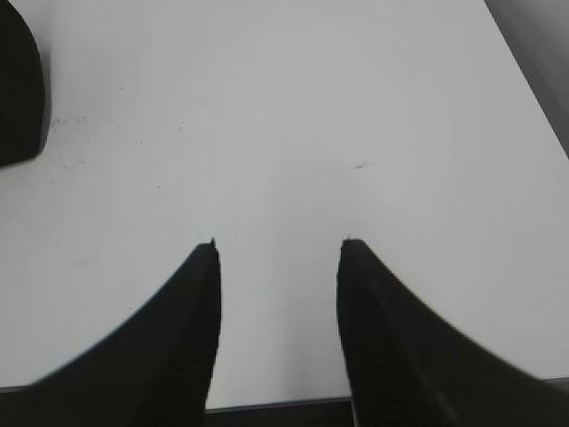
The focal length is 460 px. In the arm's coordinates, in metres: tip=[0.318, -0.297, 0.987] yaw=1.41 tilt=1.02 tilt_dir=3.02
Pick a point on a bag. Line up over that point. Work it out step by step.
Bag: at (5, 88)
Spot straight below the gripper: (295, 407)
Gap right in the image ≈ -0.227 m
Gap up in the image ≈ 0.235 m
Image right, in the arm's axes = (cos(yaw), sin(yaw)) = (cos(1.41), sin(1.41)) = (0.160, 0.987)
Image up, in the arm's axes = (-sin(yaw), cos(yaw)) = (-0.987, 0.160)
Move = gap right * image right + gap up * image up = -0.227 * (0.160, 0.987) + 0.235 * (-0.987, 0.160) = (-0.268, -0.186) m
New position = tip + move = (0.318, -0.297) + (-0.268, -0.186) = (0.050, -0.483) m
Distance to move = sqrt((-0.268)^2 + (-0.186)^2) = 0.326 m
Already lined up (within 0.02 m)? 0.326 >= 0.02, so no
